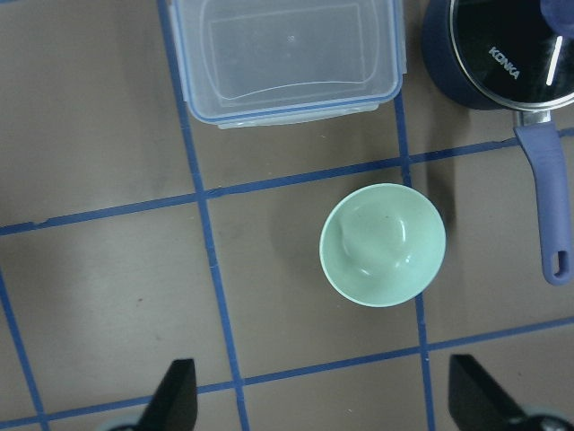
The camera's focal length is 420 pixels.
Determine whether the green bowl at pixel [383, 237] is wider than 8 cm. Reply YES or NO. YES.
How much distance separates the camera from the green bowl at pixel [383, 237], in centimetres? 48.7 cm.
